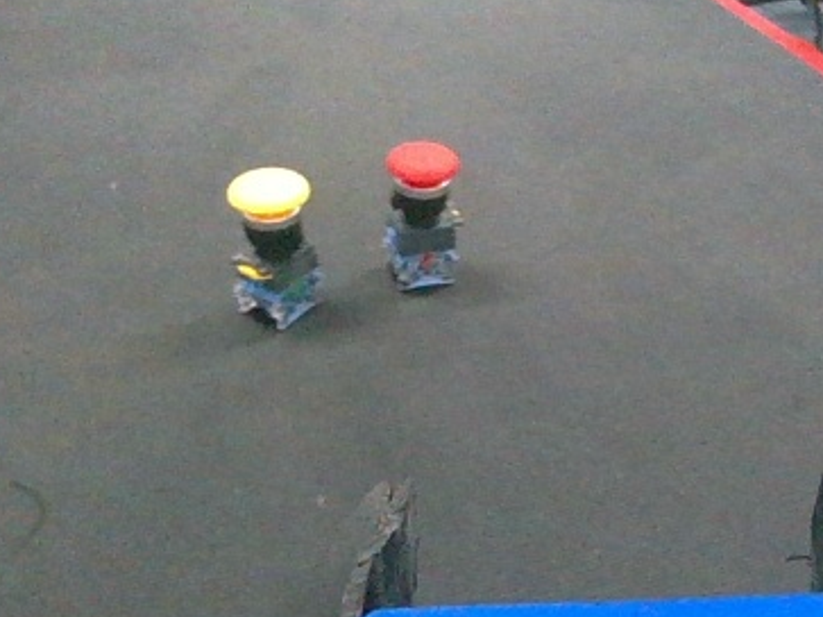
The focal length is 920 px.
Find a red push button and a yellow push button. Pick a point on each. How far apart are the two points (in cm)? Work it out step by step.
Red push button: pixel (420, 207), depth ≈ 49.6 cm
Yellow push button: pixel (270, 243), depth ≈ 46.1 cm
Difference across the image ≈ 7.4 cm
Depth difference = 49.6 - 46.1 = 3.5 cm
Straight-line distance = √(difference across the image² + depth difference²) = √(7.4² + 3.5²) = 8.2 cm
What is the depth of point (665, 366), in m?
0.49
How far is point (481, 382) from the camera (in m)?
0.47
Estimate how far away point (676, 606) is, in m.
0.07
